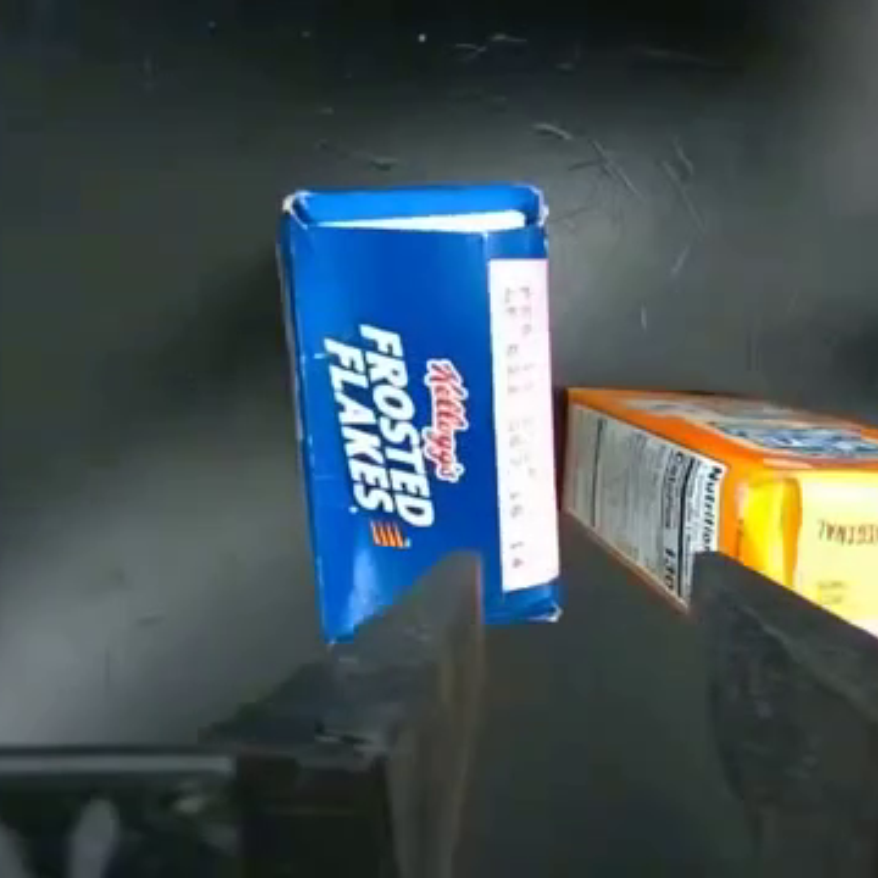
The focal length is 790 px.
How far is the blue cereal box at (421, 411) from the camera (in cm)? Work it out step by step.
Real size ≈ 3.8 cm
Edges: (298, 417), (551, 405)
Size in the image = √((551 − 298)² + (417 − 405)²) = 253 px
Depth = focal length × real size ÷ size in the image = 790 × 3.8 ÷ 253 = 11.9 cm
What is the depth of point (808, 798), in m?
0.072
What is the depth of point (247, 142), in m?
0.216
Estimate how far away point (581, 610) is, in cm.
27.4
